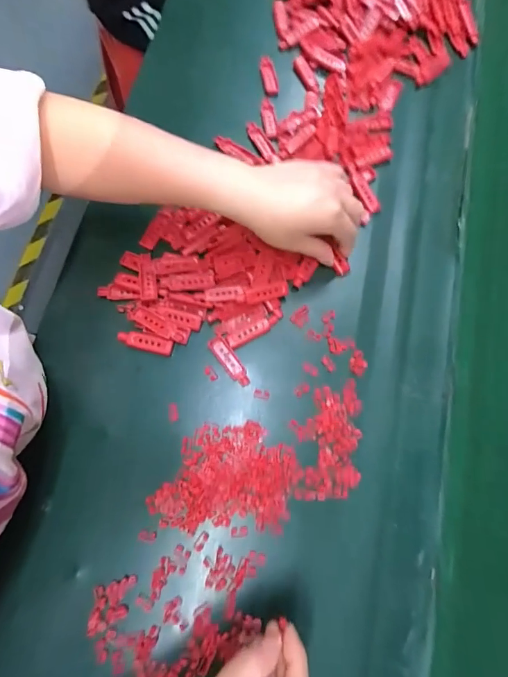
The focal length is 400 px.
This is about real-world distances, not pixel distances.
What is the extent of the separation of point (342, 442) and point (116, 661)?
0.26 metres

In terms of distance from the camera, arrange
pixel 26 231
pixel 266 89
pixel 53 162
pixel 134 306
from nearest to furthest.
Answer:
pixel 53 162, pixel 134 306, pixel 266 89, pixel 26 231

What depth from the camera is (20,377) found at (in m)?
0.31

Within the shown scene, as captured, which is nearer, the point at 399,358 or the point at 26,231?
the point at 399,358

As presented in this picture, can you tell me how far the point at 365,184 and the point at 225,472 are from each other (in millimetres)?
337

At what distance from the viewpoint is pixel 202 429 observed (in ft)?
1.22

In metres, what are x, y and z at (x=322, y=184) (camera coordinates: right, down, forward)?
(0.059, -0.134, 0.349)

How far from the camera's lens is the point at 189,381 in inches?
15.18

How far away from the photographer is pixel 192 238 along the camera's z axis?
16.66 inches

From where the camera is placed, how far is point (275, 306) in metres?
0.41

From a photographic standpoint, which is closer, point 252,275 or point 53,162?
point 53,162

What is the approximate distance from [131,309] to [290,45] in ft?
1.28

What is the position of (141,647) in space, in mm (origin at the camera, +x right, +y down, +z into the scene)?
(-91, 250, 324)

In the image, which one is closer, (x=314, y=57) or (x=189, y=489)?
(x=189, y=489)

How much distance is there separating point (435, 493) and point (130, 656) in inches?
11.42

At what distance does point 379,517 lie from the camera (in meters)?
0.37

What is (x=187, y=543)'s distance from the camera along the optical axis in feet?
1.13

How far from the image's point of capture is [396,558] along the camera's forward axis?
346 millimetres

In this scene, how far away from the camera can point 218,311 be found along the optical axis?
15.87 inches

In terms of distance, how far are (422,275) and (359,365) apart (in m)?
0.13

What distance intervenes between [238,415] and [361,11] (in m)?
0.52

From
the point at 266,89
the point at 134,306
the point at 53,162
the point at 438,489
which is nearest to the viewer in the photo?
the point at 53,162

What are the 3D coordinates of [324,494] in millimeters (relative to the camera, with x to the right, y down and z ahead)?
(62, 138, 355)
